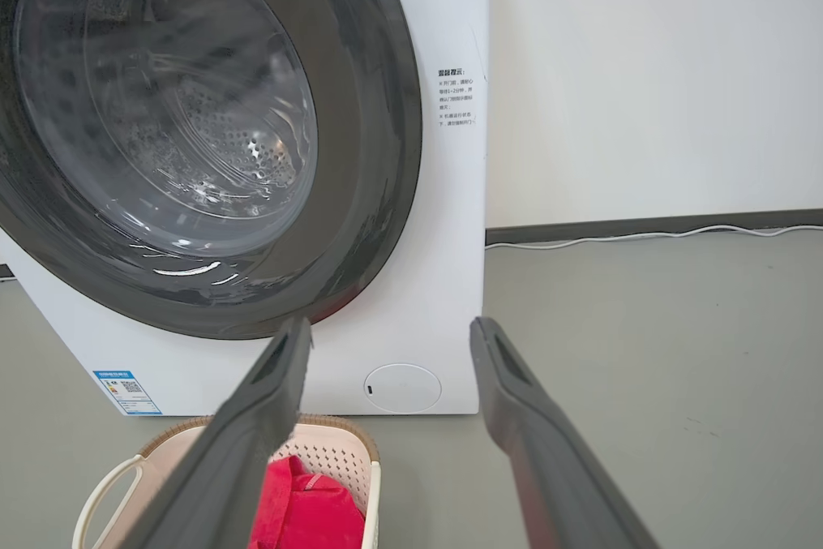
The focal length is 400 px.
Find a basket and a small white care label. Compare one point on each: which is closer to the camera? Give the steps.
Basket: pixel (336, 448), depth ≈ 47.5 cm
Small white care label: pixel (458, 116), depth ≈ 35.2 cm
Depths: 35.2 < 47.5
Closer: small white care label
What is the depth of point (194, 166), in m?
0.442
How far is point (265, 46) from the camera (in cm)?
35.9
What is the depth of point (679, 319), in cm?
69.6
